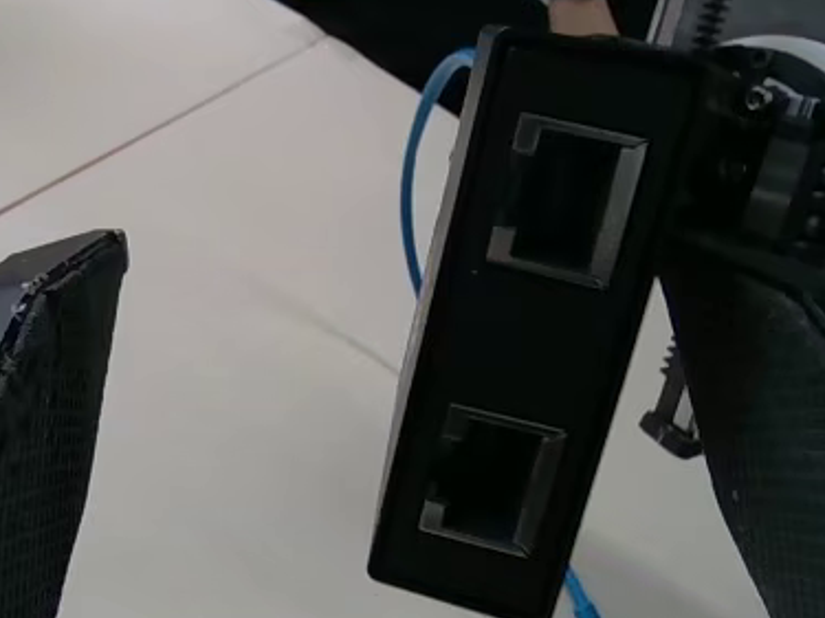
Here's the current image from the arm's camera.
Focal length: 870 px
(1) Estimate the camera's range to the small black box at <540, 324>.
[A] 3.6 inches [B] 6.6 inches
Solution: A
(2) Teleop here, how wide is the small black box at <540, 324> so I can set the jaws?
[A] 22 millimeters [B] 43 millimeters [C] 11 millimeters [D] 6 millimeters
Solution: A
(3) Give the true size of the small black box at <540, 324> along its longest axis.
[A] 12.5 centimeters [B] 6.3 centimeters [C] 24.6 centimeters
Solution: B
